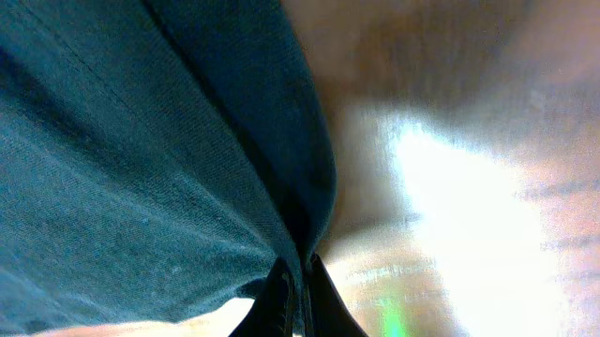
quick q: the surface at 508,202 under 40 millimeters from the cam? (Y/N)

N.

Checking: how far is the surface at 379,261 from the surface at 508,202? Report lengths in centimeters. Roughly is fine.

About 4 centimeters apart.

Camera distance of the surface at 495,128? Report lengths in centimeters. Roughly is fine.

I'd estimate 6 centimeters.

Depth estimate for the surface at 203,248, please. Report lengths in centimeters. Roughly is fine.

The camera is 10 centimeters from the surface at 203,248.

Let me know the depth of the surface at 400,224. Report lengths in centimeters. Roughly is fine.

8 centimeters, roughly.

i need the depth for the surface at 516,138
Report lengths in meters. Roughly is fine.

I'd estimate 0.06 meters.

